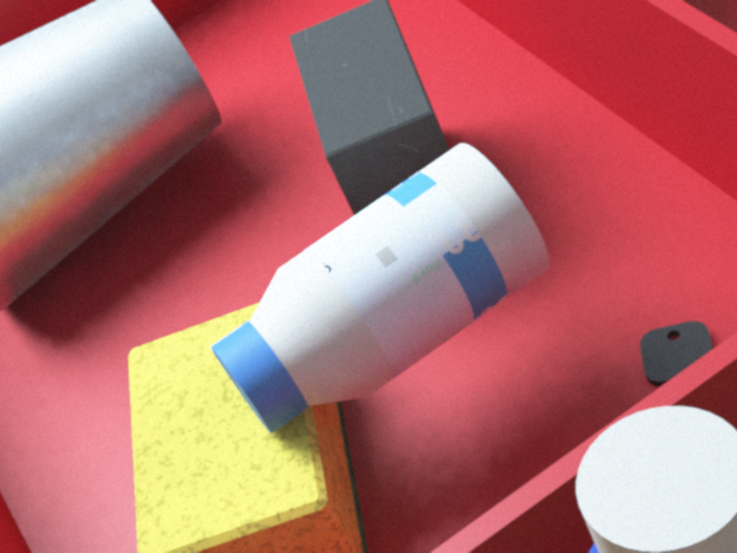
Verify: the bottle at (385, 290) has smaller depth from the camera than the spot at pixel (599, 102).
Yep
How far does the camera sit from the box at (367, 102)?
The box at (367, 102) sits about 50.8 cm away.
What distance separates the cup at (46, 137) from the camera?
It's 55.6 cm away.
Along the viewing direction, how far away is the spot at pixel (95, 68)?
Around 56.3 cm.
